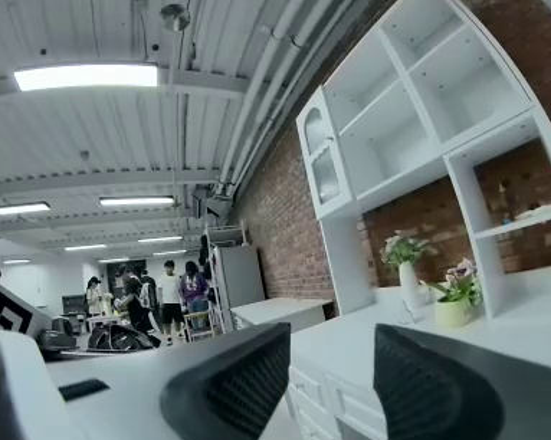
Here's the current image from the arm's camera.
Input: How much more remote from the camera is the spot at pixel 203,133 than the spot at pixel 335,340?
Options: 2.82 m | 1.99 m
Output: 1.99 m
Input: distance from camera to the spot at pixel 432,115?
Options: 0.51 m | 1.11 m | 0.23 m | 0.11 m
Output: 0.51 m
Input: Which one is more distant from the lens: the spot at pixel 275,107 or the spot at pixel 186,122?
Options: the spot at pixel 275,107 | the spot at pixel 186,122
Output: the spot at pixel 186,122
